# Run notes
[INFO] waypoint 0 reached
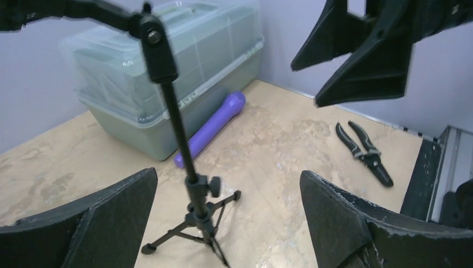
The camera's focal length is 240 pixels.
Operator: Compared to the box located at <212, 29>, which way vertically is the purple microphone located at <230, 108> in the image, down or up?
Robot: down
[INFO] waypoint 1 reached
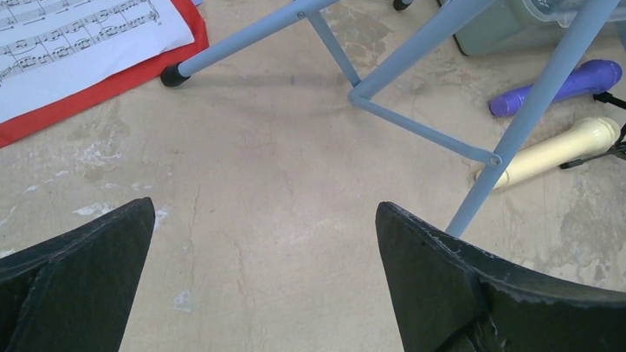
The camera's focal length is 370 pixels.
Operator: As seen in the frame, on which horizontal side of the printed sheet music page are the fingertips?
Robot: right
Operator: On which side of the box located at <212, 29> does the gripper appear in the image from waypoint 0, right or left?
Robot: right
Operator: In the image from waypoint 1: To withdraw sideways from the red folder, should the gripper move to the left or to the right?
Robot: right
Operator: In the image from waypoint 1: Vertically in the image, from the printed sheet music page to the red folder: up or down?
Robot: down
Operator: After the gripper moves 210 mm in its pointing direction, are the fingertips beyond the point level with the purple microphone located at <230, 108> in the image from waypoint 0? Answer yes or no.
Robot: no
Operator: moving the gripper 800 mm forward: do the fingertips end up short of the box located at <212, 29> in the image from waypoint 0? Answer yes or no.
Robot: no
